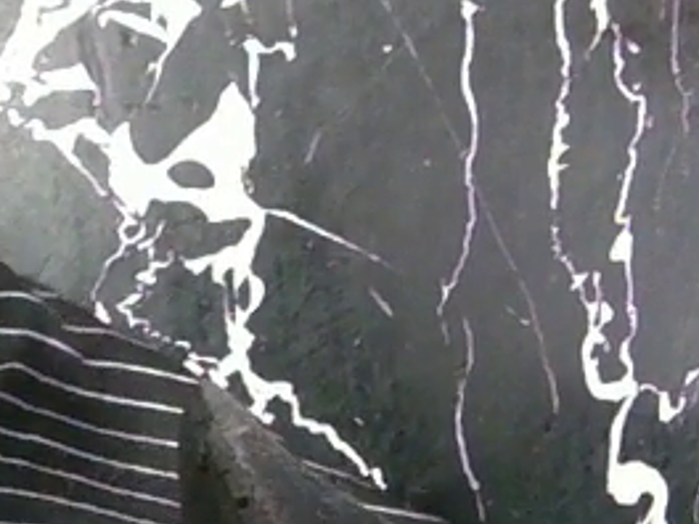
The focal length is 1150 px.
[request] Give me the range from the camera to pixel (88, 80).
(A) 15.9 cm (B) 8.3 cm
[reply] (A)
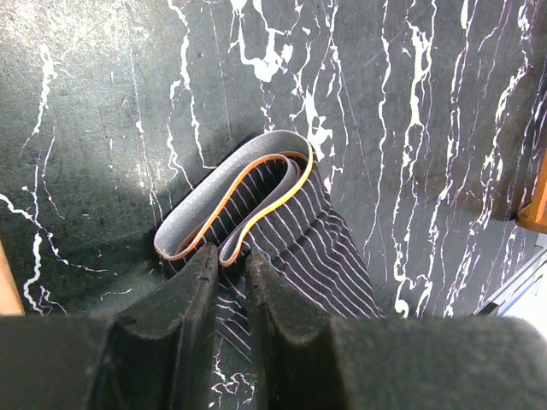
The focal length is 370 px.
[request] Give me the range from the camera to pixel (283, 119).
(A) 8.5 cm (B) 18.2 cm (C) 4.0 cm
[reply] (B)
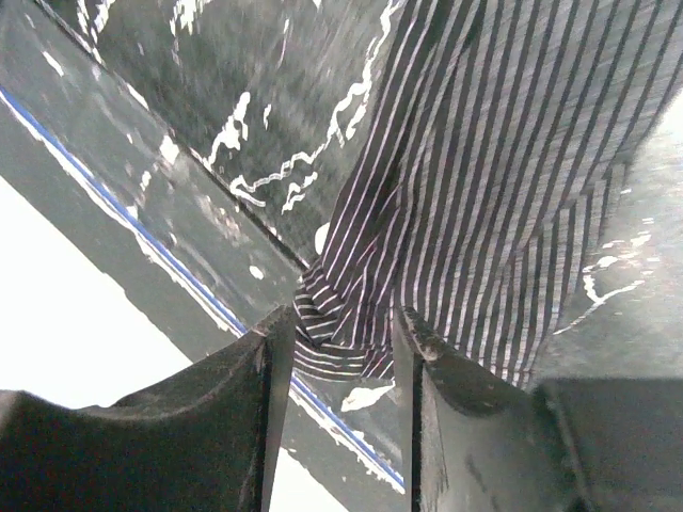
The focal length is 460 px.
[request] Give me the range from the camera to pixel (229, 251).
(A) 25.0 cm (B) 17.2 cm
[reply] (A)
